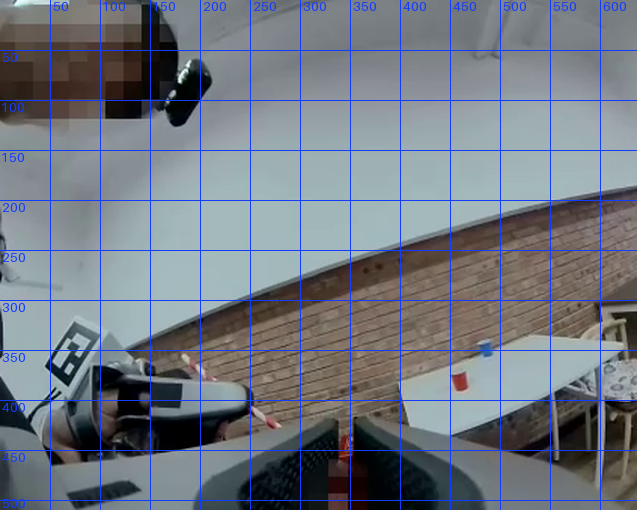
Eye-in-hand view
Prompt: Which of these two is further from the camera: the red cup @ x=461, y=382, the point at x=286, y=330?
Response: point at x=286, y=330

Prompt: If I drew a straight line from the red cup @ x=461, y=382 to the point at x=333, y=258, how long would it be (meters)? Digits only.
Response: 0.814

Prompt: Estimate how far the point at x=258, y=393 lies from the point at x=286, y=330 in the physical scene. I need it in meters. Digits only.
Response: 0.443

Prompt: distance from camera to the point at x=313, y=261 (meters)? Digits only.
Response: 1.182

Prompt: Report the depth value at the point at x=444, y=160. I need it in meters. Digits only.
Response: 1.194

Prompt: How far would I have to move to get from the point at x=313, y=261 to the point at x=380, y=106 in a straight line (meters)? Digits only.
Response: 1.097

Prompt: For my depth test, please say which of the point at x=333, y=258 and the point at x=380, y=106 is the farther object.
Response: point at x=380, y=106

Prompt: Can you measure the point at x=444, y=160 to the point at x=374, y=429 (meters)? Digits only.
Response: 1.460

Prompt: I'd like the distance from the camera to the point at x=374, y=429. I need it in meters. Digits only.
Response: 0.074

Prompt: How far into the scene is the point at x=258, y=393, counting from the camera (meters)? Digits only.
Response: 1.206

